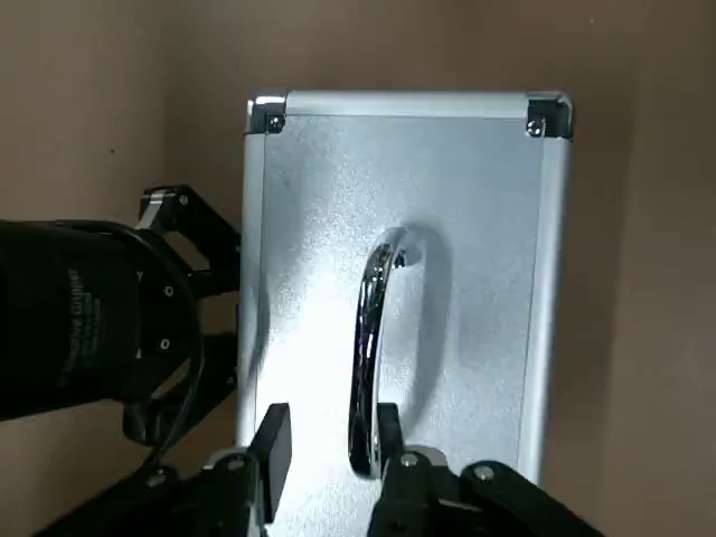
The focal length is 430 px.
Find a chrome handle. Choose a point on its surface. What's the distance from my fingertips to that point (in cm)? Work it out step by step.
Where the fingertips would meet: pixel (335, 422), depth ≈ 15.6 cm
Chrome handle: pixel (392, 252), depth ≈ 18.0 cm
Forward = object depth − fingertip depth = 18.0 − 15.6 = 2.4 cm
Right of the fingertips ≈ 2.2 cm
Down from the fingertips ≈ -6.2 cm
Distance = √(forward² + right² + down²) = √(2.4² + 2.2² + (-6.2)²) = 7.0 cm
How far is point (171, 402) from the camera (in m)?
0.212
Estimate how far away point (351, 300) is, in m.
0.216
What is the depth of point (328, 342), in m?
0.218
